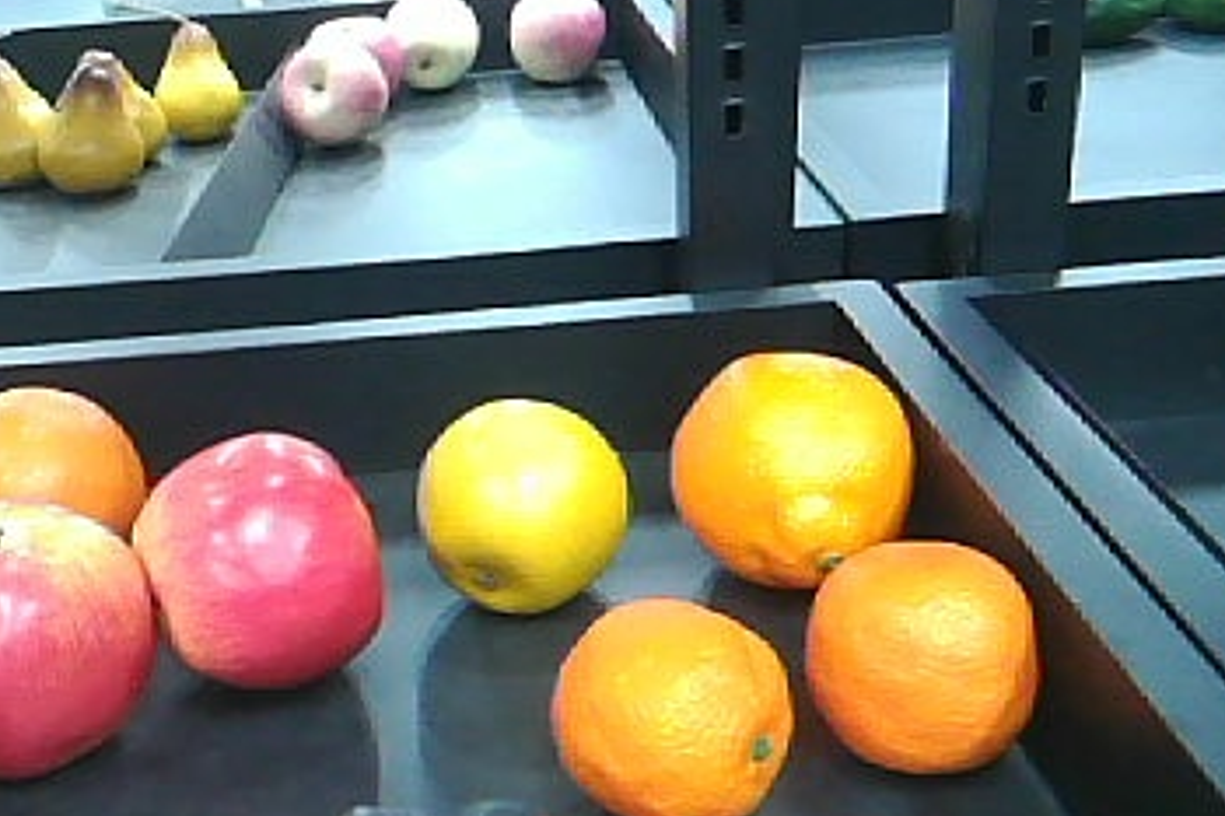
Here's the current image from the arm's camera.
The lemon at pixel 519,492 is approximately 8 centimeters in width.
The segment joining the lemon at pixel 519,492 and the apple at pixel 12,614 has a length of 19 centimeters.
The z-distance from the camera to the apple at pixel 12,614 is 58 centimeters.
